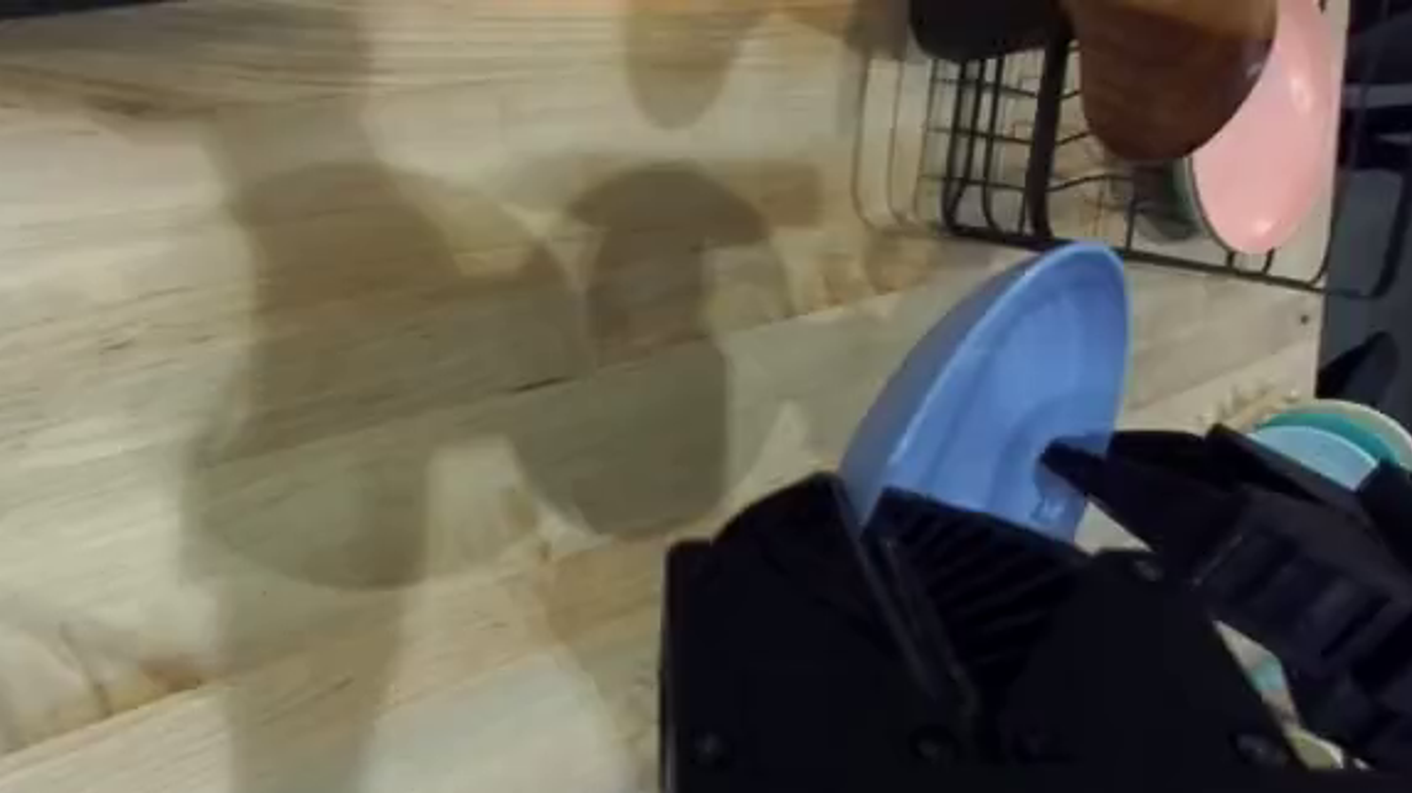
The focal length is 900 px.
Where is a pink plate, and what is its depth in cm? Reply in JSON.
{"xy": [1267, 163], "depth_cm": 65.0}
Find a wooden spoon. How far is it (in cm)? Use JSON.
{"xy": [1174, 50], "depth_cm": 30.6}
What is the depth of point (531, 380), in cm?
43.3
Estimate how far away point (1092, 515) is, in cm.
67.9
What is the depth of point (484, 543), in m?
0.438
